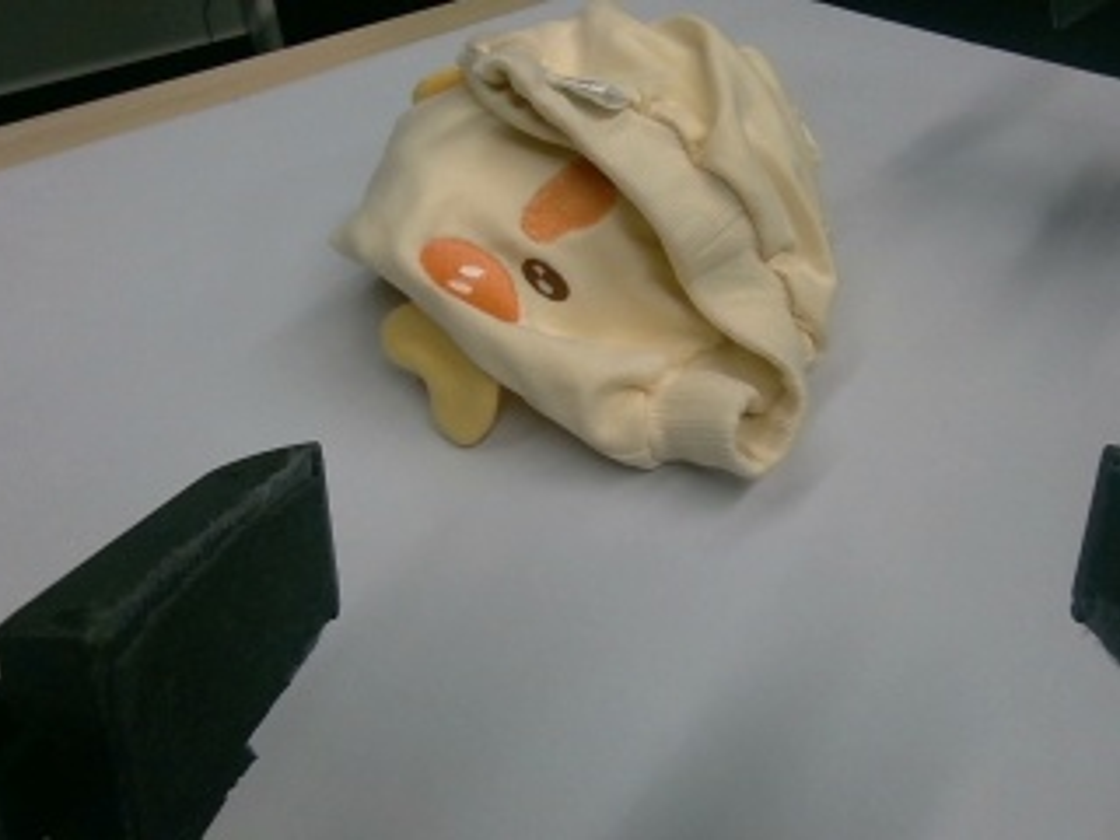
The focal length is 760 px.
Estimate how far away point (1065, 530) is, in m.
0.22
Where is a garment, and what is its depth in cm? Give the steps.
Pixel: (614, 264)
Edge pixels: (364, 199), (835, 264)
Size in pixels = sqrt((835 - 364)^2 + (264 - 199)^2) = 475 px
Actual size ≈ 14.6 cm
Depth = focal length * actual size / size in pixels = 760 * 14.6 / 475 = 23.4 cm
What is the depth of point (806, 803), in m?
0.16
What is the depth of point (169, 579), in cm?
6.1
